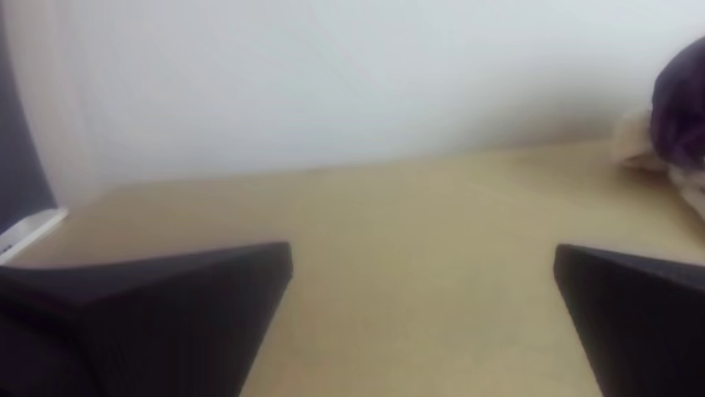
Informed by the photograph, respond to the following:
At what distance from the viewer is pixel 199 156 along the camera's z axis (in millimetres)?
955

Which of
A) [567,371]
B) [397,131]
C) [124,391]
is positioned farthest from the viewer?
[397,131]

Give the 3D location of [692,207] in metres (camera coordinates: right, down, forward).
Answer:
(0.299, 0.018, 0.291)

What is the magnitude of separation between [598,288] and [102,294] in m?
0.092

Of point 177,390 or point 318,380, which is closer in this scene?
point 177,390

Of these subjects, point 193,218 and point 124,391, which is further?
point 193,218

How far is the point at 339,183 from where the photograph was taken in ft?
1.958

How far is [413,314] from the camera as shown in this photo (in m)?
0.308

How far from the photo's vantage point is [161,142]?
3.270 feet

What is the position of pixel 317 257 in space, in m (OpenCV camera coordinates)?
(-0.036, 0.060, 0.426)

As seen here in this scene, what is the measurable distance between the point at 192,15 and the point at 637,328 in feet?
3.004

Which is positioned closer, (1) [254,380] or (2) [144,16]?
(1) [254,380]

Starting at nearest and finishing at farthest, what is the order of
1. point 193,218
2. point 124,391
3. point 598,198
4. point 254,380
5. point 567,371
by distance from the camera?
point 124,391 < point 567,371 < point 254,380 < point 598,198 < point 193,218

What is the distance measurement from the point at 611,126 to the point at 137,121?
1.073 m

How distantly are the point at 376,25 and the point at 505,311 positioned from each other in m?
0.524

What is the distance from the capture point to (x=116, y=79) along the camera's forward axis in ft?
3.215

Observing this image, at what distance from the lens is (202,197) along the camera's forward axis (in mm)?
704

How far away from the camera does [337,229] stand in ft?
1.538

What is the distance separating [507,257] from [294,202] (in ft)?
1.042

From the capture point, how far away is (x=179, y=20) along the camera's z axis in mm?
806

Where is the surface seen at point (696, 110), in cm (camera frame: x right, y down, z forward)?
(24.9, -5.8, 23.0)

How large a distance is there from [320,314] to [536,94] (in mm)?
480

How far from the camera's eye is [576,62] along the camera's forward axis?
55.2 cm
